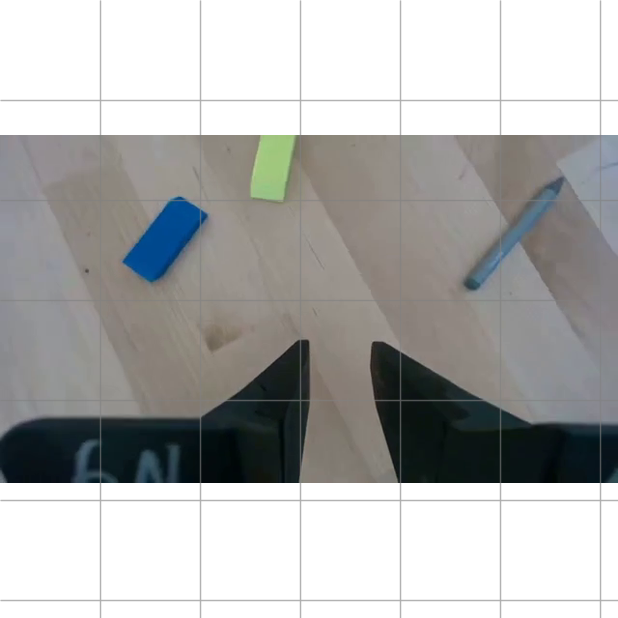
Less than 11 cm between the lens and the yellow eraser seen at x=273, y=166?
No.
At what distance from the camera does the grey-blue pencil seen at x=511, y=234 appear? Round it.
Around 18 cm.
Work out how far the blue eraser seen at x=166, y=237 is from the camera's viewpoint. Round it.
Around 18 cm.
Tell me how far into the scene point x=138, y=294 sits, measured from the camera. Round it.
Around 17 cm.
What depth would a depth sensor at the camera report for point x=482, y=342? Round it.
Around 17 cm.
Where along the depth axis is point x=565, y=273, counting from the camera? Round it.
Around 18 cm.
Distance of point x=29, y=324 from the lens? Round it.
Around 17 cm.
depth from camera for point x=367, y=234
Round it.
Around 18 cm.
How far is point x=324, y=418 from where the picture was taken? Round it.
Around 17 cm.
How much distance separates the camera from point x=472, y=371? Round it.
Around 17 cm.
